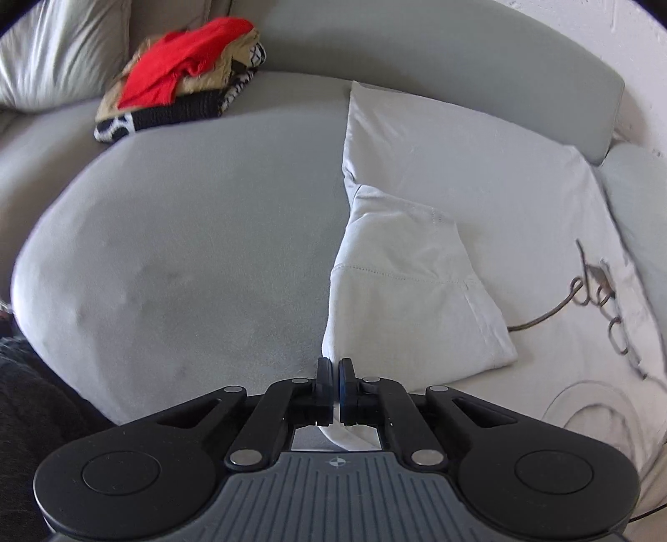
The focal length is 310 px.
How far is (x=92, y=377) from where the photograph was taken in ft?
0.478

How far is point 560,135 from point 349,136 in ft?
1.450

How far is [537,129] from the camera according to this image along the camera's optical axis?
43.2cm

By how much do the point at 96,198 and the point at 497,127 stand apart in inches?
21.19

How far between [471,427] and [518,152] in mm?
432

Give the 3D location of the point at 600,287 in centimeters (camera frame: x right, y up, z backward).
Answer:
(26.4, 0.4, -23.1)

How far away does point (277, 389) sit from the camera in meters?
0.095

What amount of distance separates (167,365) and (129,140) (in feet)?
1.085

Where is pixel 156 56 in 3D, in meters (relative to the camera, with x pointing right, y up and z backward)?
(-0.253, 0.325, -0.276)

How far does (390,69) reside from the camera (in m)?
0.450

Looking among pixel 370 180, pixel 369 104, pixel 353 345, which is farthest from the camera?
pixel 369 104

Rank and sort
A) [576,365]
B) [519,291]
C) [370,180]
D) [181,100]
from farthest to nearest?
1. [181,100]
2. [370,180]
3. [519,291]
4. [576,365]

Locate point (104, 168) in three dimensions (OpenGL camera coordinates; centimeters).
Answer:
(-27.2, 14.3, -26.0)

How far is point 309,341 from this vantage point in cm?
16.5

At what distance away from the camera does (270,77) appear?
0.415 metres

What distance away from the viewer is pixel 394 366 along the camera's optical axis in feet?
0.514

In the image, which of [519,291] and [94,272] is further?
[519,291]

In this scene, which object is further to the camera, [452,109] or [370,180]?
[452,109]

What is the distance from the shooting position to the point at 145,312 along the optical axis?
166mm

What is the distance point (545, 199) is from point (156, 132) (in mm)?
498

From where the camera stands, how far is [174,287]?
0.178 m

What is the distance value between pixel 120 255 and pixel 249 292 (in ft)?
0.375

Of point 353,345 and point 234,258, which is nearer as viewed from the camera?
point 353,345
